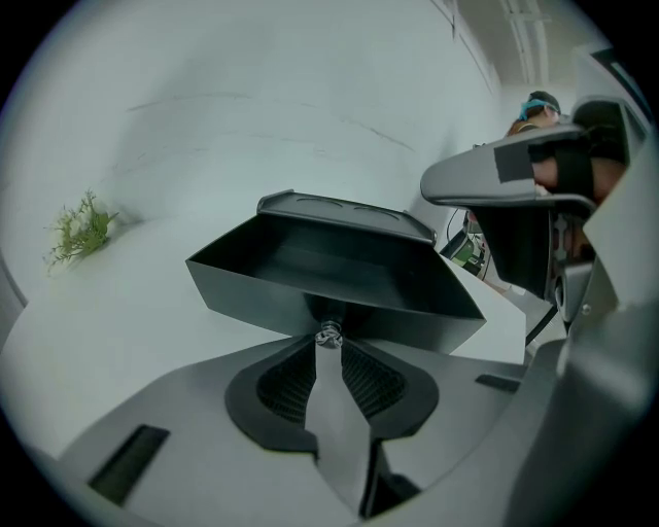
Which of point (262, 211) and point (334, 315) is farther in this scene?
point (262, 211)

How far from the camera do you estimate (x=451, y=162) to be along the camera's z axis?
0.066m

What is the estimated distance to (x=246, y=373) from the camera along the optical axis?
0.051m

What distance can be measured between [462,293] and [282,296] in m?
0.156

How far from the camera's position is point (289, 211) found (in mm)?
192

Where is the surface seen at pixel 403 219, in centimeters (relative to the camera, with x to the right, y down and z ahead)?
(12.7, -7.2, 24.7)

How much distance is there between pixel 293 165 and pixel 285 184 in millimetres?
62

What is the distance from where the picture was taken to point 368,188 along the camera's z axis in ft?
1.842

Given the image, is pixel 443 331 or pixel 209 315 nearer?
pixel 443 331

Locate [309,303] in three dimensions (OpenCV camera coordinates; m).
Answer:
(-0.013, 0.029, 0.104)

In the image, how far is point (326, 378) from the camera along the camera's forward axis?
10.7 centimetres

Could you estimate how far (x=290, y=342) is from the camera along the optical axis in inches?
3.40

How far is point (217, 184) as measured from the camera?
1.085 ft

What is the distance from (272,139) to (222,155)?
0.441ft

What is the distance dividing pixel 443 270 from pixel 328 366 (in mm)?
153

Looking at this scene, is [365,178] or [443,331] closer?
[443,331]

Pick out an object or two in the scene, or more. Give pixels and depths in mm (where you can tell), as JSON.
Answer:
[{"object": "dark box", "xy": [344, 210], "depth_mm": 234}, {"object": "small knob", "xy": [327, 332]}]

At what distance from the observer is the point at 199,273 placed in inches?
3.94
